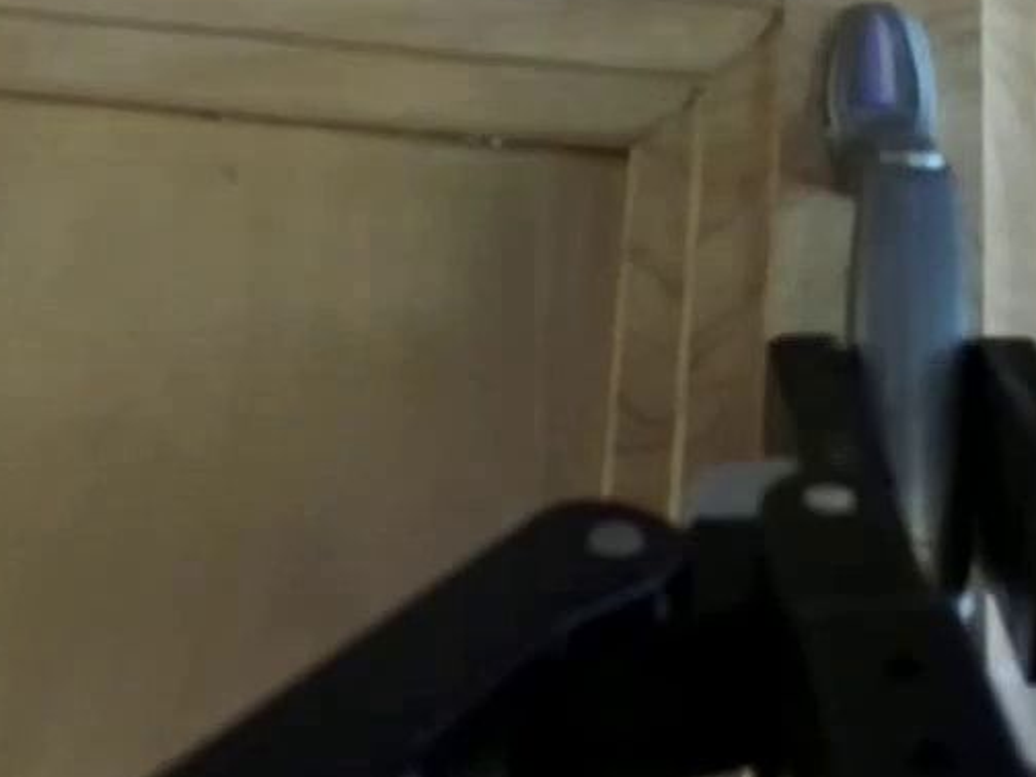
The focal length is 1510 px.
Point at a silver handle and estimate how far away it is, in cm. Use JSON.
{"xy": [911, 276], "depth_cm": 17.3}
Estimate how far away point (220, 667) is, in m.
0.19
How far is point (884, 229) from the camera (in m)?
0.18
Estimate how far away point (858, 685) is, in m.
0.10
